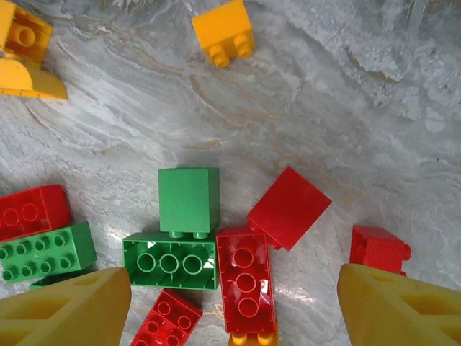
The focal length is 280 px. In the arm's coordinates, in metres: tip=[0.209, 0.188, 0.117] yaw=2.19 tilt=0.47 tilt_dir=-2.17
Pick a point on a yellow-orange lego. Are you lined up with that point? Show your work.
Yellow-orange lego: at (223, 29)
Where the gripper would land: (256, 232)
Offset right in the picture ≈ -0.016 m
Offset up in the picture ≈ 0.119 m
Picture right, in the arm's axes = (cos(yaw), sin(yaw)) = (cos(2.19), sin(2.19)) = (-0.580, 0.814)
Picture up, in the arm's axes = (-sin(yaw), cos(yaw)) = (-0.814, -0.580)
Move = offset right × picture right + offset up × picture up = -0.016 × (-0.580, 0.814) + 0.119 × (-0.814, -0.580) = (-0.088, -0.082) m
Target = tip + move = (0.209, 0.188) + (-0.088, -0.082) = (0.121, 0.106) m
Length of the move = √((-0.088)² + (-0.082)²) = 0.120 m
Lined up (within 0.02 m)? 0.120 ≥ 0.02, so no
